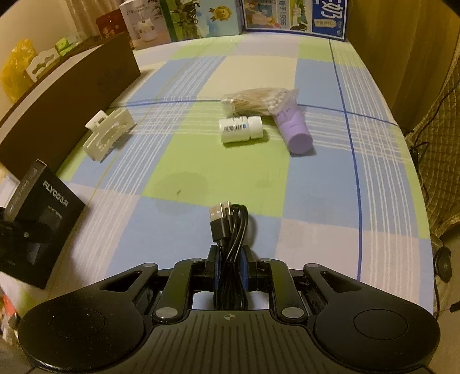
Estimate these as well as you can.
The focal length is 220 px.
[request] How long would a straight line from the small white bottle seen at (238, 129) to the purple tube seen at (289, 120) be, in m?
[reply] 0.057 meters.
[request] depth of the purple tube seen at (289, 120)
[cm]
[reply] 21.5 centimeters.
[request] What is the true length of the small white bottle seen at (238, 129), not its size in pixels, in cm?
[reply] 4.7 centimeters.
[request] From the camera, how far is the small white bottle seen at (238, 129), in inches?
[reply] 8.9 inches.
